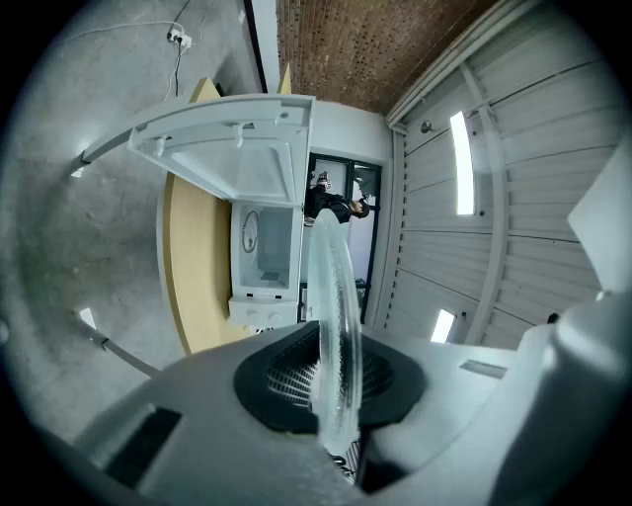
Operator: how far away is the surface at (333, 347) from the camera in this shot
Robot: 88 millimetres
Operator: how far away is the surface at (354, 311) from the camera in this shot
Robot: 85 millimetres
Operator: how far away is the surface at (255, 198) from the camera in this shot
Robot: 378 millimetres
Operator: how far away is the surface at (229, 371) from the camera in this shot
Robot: 48 millimetres
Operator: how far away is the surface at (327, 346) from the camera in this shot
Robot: 94 millimetres
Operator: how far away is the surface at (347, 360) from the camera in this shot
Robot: 77 millimetres
